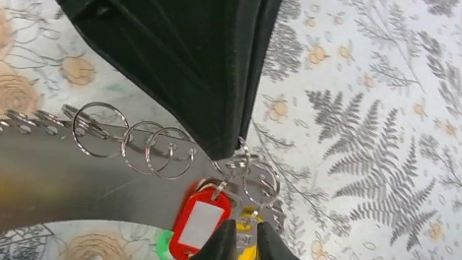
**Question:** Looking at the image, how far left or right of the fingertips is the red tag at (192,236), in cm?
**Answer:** 3.0 cm left

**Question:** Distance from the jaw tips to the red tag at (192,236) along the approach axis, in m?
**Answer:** about 0.033 m

